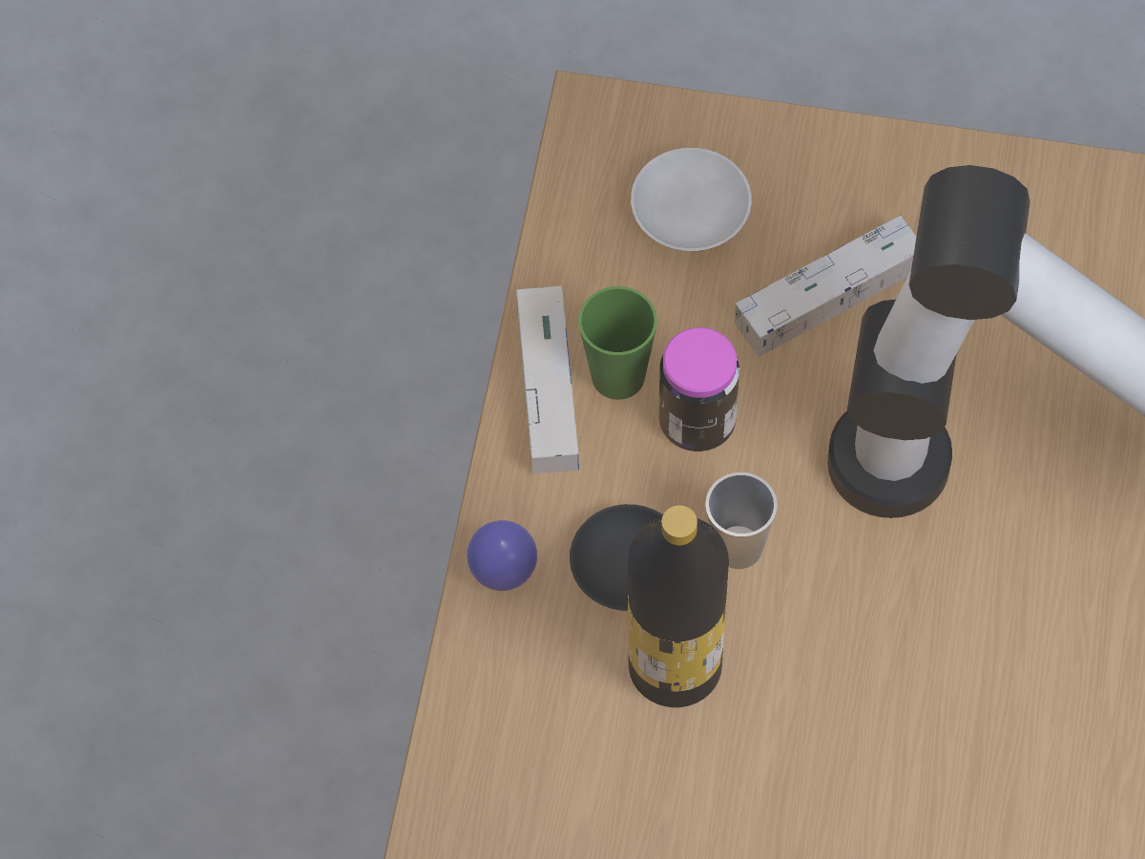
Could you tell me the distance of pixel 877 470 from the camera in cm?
292.8

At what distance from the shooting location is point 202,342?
398.4 cm

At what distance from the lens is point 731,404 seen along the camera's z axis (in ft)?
9.629

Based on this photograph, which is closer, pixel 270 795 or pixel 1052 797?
pixel 1052 797

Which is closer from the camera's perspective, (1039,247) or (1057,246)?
(1039,247)

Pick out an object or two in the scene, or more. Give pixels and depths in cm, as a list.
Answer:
- box (548,380): 299.5 cm
- ball (502,555): 288.0 cm

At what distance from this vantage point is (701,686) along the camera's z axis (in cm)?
284.8

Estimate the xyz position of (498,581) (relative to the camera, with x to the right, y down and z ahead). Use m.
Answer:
(-0.069, 0.142, 2.890)

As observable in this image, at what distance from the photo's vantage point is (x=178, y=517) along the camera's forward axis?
3870mm

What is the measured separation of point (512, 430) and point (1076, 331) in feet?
2.083

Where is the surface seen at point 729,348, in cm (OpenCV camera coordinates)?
(14.8, -7.6, 290.6)

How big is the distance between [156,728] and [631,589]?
119.4 centimetres

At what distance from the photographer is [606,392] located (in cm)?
301.4

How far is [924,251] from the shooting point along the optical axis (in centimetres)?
256.8

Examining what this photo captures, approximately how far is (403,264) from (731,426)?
113.6 cm

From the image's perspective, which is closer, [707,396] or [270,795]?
[707,396]

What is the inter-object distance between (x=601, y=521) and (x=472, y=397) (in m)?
1.013

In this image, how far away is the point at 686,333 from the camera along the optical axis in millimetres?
2914
